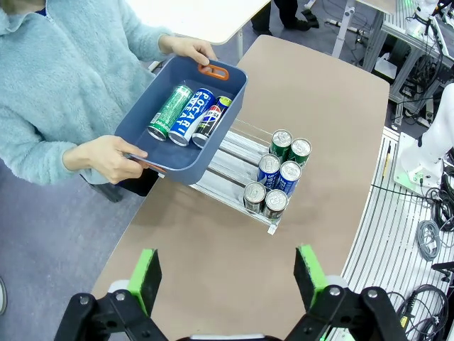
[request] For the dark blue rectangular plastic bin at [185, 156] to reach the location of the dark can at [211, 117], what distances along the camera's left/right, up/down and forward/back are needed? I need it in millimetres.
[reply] right by 62mm / up by 86mm / back by 21mm
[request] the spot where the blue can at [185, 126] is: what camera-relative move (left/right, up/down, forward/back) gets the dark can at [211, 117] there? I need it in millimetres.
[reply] left by 59mm / down by 19mm / back by 3mm
